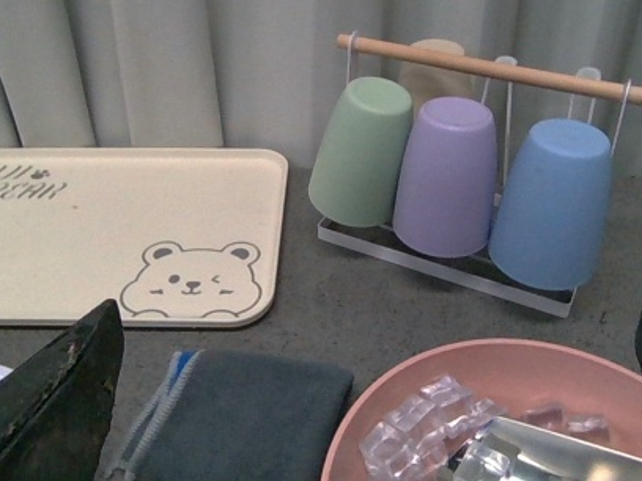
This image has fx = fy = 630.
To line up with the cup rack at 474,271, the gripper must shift right.
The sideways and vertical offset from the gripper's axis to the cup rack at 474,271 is 4.8 inches to the right and 10.2 inches down.
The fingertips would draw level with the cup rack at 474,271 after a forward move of 13.2 inches.
